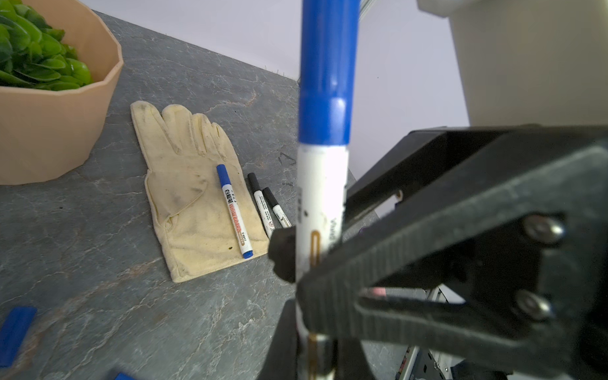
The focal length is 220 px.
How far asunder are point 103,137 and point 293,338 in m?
0.328

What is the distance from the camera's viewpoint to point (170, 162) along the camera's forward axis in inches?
11.83

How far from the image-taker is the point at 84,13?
200 mm

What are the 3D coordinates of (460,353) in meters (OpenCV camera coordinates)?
(0.043, 0.042, 0.061)

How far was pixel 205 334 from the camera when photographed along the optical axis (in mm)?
238

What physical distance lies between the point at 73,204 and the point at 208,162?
15.0 cm

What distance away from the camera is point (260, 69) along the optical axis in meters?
0.614

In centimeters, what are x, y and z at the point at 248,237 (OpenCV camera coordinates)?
(-7.7, 6.2, 31.9)

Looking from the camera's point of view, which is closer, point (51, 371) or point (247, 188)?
point (51, 371)

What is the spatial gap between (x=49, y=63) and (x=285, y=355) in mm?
246

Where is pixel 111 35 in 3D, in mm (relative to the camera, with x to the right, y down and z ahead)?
(-170, -128, 200)

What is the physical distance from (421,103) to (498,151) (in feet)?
1.972

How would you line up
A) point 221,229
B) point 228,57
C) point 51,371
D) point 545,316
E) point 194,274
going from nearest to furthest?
point 545,316
point 51,371
point 194,274
point 221,229
point 228,57

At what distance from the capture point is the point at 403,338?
61 mm

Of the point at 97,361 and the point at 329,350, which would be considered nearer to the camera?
the point at 329,350

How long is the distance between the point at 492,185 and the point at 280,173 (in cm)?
40.1

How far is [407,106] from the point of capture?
1.933 ft

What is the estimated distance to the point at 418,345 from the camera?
62 mm

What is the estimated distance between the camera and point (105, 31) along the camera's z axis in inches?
7.87

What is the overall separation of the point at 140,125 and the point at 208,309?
0.771 feet

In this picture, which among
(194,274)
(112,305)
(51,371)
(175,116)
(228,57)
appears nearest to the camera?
(51,371)

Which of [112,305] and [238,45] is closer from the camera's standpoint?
[112,305]

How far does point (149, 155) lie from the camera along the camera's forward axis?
28.7 cm
